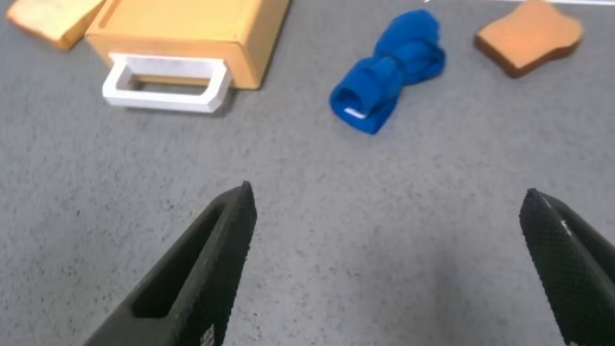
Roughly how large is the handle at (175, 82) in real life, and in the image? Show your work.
Actual size ≈ 15.1 cm
Endpoints: (106, 79), (228, 86)
Size in pixels = √((228 - 106)² + (86 - 79)²) = 122 px
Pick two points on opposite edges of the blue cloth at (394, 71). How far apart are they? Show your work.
Actual size ≈ 16.5 cm
Endpoints: (349, 124), (436, 23)
Size in pixels = √((436 - 349)² + (124 - 23)²) = 133 px
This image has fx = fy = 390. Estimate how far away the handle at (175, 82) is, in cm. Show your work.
Depth = focal length × actual size / size in pixels = 390 × 15.1 / 122 = 48.3 cm
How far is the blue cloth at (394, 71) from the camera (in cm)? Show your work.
Depth = focal length × actual size / size in pixels = 390 × 16.5 / 133 = 48.4 cm
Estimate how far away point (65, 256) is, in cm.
40.8
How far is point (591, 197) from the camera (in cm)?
39.9
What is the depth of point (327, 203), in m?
0.416
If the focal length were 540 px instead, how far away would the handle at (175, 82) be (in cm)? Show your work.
Depth = focal length × actual size / size in pixels = 540 × 15.1 / 122 = 66.8 cm
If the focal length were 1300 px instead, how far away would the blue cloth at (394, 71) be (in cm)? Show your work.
Depth = focal length × actual size / size in pixels = 1300 × 16.5 / 133 = 161.3 cm
